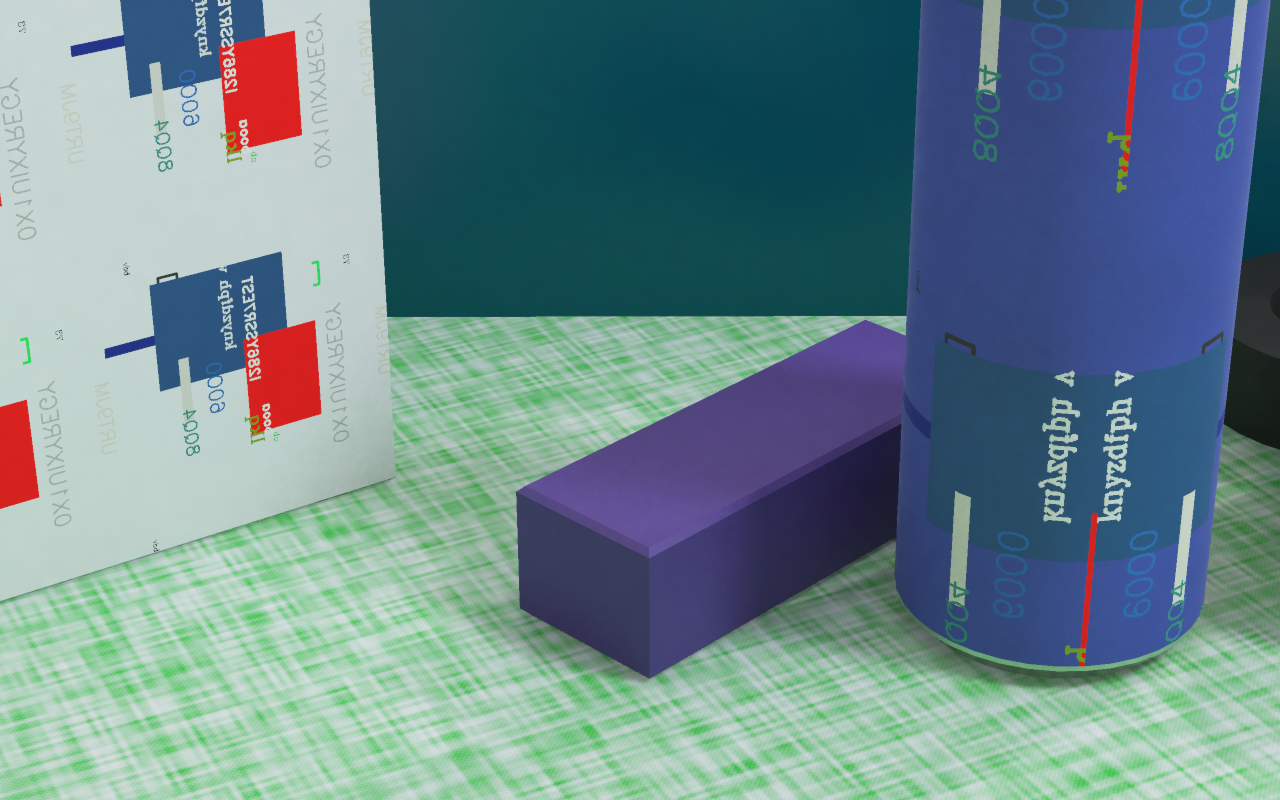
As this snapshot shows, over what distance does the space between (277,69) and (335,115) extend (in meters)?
0.015

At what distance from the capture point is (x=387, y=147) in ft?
1.784

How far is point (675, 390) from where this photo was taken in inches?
20.90

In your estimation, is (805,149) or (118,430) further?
(805,149)

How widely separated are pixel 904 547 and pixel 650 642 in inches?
1.86

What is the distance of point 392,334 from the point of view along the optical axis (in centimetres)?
55.4

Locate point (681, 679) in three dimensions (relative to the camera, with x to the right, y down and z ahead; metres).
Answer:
(0.007, 0.047, 0.438)

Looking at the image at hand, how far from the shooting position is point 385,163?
0.545 metres

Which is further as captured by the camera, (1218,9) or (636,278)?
(636,278)

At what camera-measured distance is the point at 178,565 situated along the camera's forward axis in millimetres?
471

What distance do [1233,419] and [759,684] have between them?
0.430ft

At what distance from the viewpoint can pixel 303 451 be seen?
19.04 inches

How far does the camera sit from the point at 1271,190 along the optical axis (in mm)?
547

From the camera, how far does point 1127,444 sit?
413 mm

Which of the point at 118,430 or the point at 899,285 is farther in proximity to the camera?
the point at 899,285

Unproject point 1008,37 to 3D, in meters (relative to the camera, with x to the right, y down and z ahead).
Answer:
(0.054, -0.053, 0.387)

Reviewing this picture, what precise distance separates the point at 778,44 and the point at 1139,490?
153mm
